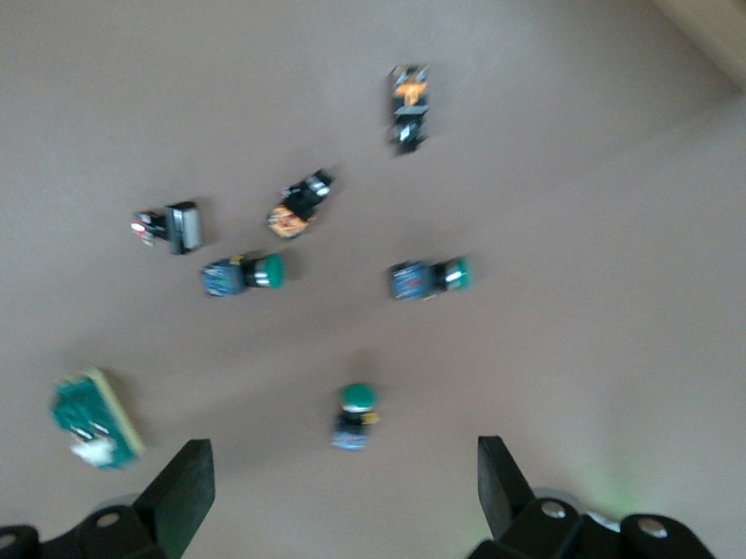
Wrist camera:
[request] Estimate the actual length of the switch.
1. 3.0 cm
2. 12.2 cm
3. 6.1 cm
[reply] 2
[request] depth of the switch
1. 50.6 cm
2. 30.6 cm
3. 11.2 cm
4. 18.5 cm
[reply] 1
